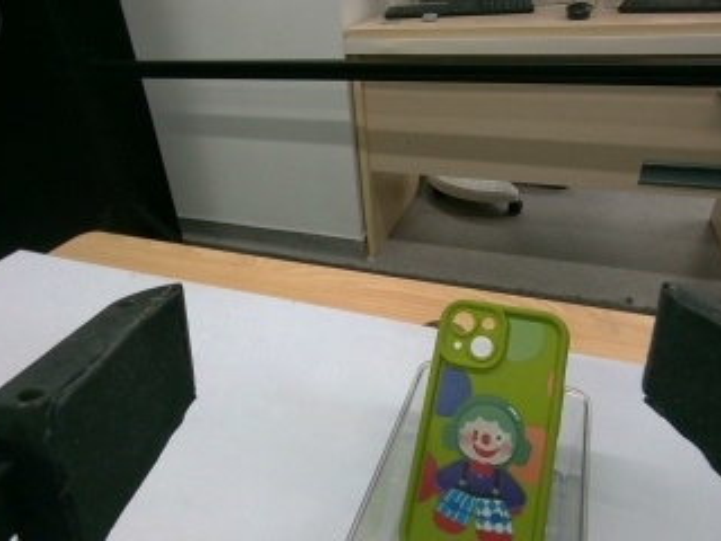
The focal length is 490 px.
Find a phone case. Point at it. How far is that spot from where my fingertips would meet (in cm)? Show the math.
Where the fingertips would meet: pixel (413, 298), depth: about 11.2 cm
Phone case: pixel (483, 456), depth: about 27.2 cm
Ahead = object depth - fingertip depth = 27.2 - 11.2 = 16.0 cm
Right of the fingertips: about 5.1 cm
Down from the fingertips: about 9.7 cm
Total distance = sqrt(ahead^2 + right^2 + down^2) = sqrt(16.0^2 + 5.1^2 + 9.7^2) = 19.4 cm
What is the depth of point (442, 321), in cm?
30.1
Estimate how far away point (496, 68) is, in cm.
97.8
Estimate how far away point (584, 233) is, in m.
1.811
